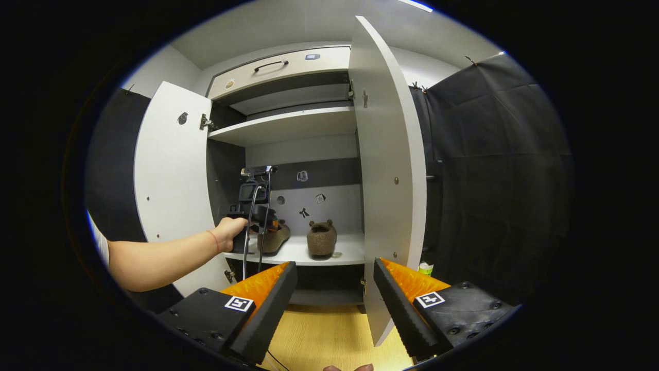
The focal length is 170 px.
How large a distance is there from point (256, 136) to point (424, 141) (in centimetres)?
105.1

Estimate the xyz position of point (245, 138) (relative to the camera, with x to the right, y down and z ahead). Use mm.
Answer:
(-320, -216, 533)

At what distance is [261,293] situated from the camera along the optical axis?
0.082 metres

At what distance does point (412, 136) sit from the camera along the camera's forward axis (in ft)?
0.413

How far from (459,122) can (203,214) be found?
4.409 feet

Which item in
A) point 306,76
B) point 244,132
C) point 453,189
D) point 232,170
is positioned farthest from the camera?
point 453,189

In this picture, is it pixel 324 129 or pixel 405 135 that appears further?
pixel 324 129

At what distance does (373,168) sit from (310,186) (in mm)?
446

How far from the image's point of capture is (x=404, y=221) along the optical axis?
15.0 centimetres

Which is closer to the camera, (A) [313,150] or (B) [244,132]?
(B) [244,132]

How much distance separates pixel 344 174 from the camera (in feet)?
2.224

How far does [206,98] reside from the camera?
13.55 inches

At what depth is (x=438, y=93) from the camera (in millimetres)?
808

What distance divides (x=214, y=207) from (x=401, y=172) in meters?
0.554

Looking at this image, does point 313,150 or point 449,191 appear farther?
point 449,191

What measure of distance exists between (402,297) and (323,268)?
0.677 m

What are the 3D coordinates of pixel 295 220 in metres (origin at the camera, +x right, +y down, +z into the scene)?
(-0.152, 0.153, 0.702)

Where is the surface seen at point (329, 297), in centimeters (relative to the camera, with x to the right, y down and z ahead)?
(-0.2, 42.1, 45.7)

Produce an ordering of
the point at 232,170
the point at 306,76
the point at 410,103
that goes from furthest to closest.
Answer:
the point at 232,170 > the point at 306,76 > the point at 410,103

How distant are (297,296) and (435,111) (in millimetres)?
1470

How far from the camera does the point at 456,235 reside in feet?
2.591

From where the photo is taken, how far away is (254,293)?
0.259ft

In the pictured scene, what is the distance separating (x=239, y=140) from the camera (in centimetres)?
54.5
